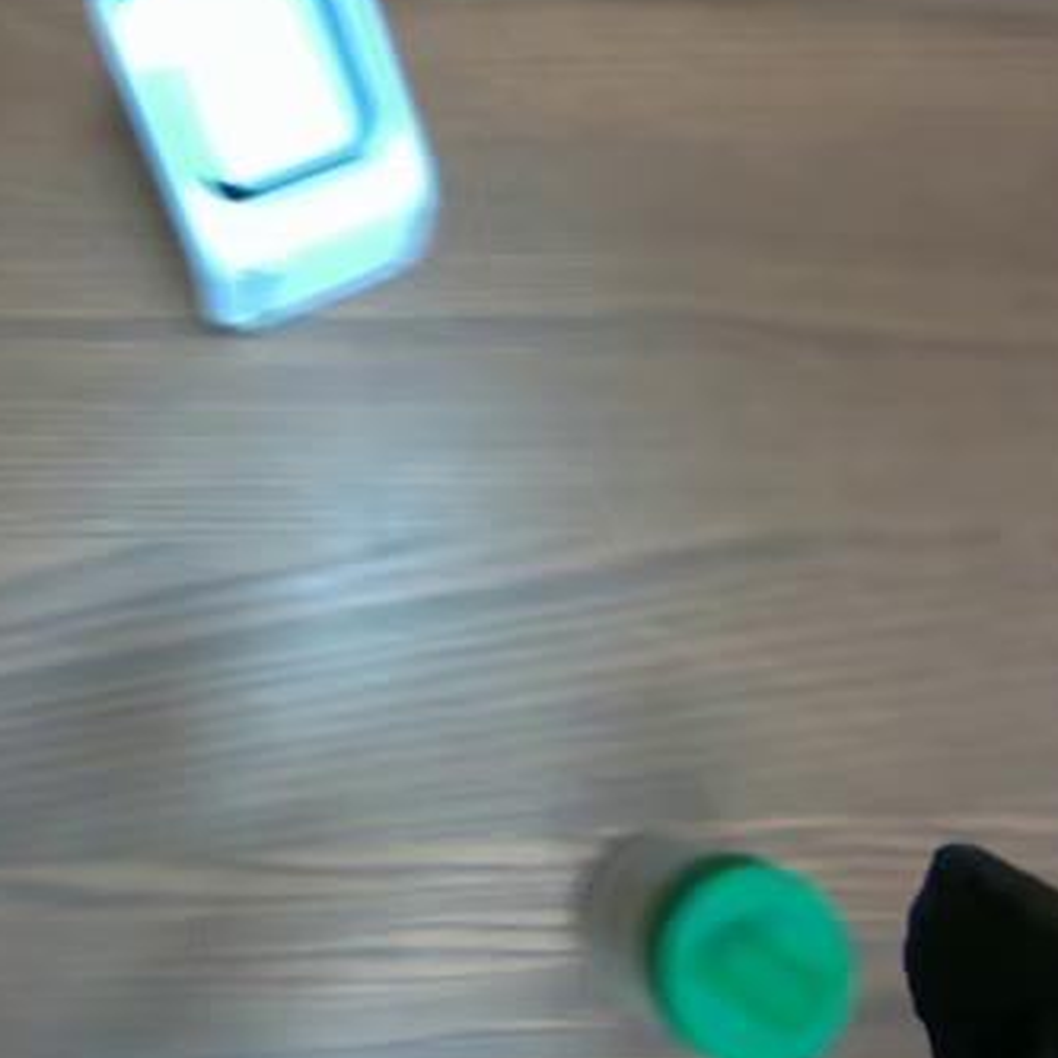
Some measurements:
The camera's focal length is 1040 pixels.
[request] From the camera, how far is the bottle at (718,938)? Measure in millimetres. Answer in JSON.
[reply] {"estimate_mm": 332}
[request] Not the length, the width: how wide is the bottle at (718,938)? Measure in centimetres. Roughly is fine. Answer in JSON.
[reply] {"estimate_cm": 6}
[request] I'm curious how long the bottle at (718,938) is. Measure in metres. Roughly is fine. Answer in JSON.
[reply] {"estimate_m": 0.10}
